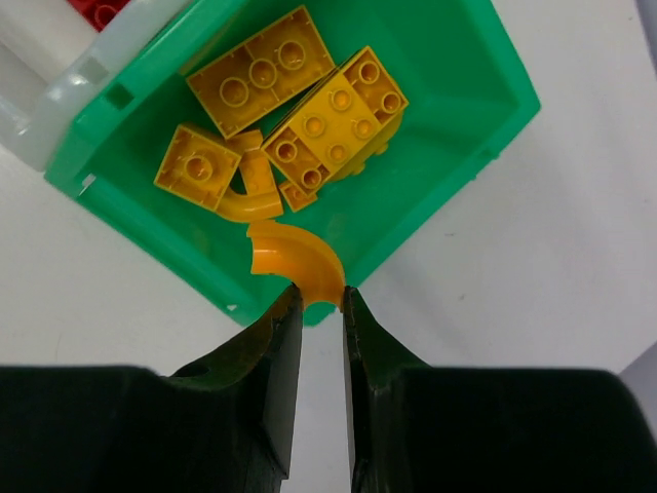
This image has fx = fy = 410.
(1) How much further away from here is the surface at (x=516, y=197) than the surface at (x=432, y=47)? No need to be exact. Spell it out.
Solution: four inches
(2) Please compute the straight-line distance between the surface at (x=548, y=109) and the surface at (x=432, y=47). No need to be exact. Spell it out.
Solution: five inches
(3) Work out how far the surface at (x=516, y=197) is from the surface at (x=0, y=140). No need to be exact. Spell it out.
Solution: twelve inches
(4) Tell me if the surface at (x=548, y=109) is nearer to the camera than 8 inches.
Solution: no
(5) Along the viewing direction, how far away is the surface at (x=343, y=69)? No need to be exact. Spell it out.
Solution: seven inches
